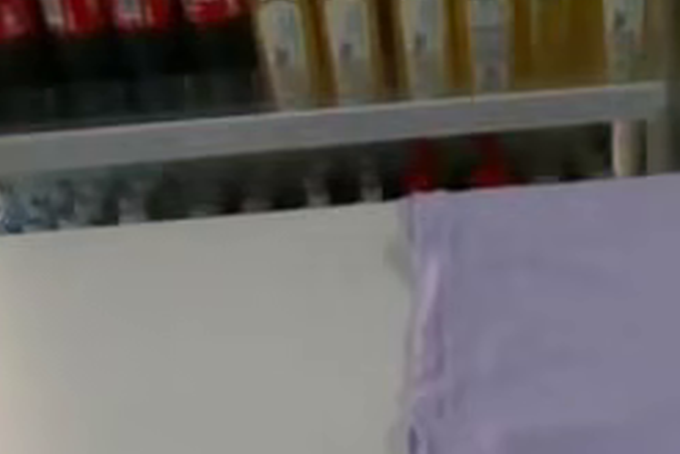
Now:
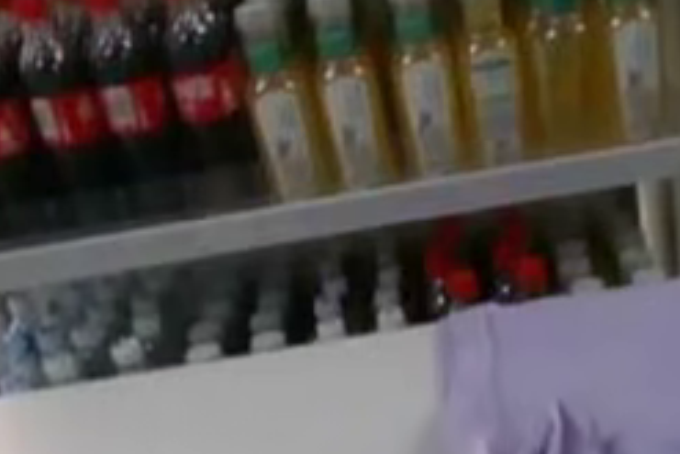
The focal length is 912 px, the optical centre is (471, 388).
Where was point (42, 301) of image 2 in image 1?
[26, 196]
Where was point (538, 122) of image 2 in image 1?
[526, 54]
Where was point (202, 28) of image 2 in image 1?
out of view
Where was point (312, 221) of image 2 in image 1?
[301, 132]
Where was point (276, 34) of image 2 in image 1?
out of view
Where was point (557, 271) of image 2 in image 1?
hidden
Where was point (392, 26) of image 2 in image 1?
out of view
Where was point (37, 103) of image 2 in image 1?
out of view
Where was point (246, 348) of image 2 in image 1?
hidden
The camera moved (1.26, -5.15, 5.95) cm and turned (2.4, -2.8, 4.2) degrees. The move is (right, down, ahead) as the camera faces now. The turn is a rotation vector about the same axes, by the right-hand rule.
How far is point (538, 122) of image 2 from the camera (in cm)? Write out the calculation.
Same point in image 1: (526, 54)
Lens distortion: small
Corrected for the turn = (526, 54) rotated by (-2.4, 2.8, -4.2) degrees = (547, 91)
Disparity in y = 91 - 122 = -31 px
Pixels from centre = 91 - 388 = -297 px
Depth = (focal length * move down - pixels from centre * move ahead) / disparity = (912 * (-5.15) - (-297) * 5.95) / (-31) = (-4696.8 - (-1767.15)) / (-31) = -2929.65 / (-31) = 94.5 cm
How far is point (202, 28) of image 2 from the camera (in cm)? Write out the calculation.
Same point in image 1: out of view, so can't triangulate
Estimated depth ≈ 86.6 cm
